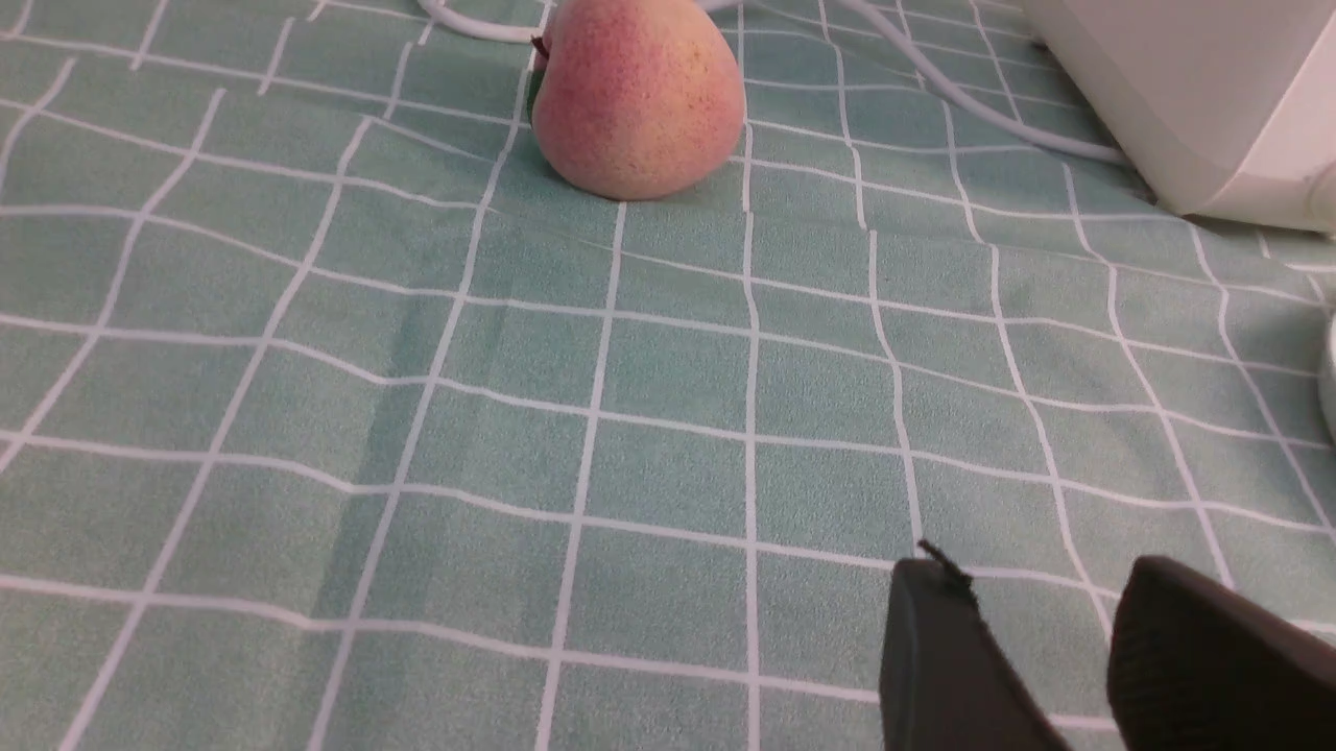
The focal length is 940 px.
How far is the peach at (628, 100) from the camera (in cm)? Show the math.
True size ≈ 7.5 cm
Edge pixels: (531, 100), (743, 100)
Size in the image = 743 - 531 = 212 px
Depth = focal length × true size / size in the image = 940 × 7.5 / 212 = 33.3 cm
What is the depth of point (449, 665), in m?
0.21
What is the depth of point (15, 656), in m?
0.20
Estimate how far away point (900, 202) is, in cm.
41.0
